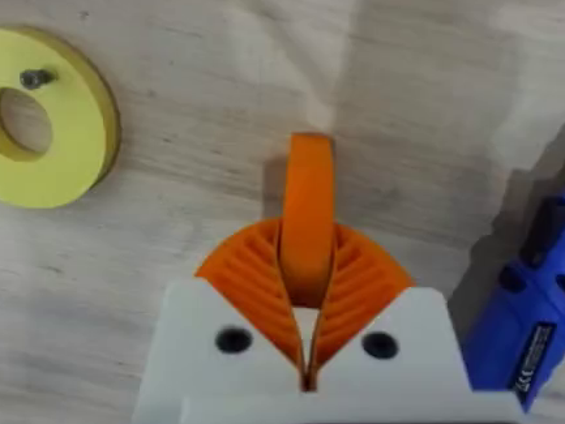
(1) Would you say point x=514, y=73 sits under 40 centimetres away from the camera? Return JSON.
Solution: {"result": true}
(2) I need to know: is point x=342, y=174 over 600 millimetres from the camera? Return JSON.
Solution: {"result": false}
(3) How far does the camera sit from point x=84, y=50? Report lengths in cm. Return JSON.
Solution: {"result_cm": 23.6}
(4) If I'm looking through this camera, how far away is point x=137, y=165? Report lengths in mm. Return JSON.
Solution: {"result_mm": 260}
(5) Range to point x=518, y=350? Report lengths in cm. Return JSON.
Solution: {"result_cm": 23.9}
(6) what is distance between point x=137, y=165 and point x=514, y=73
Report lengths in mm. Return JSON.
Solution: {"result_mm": 197}
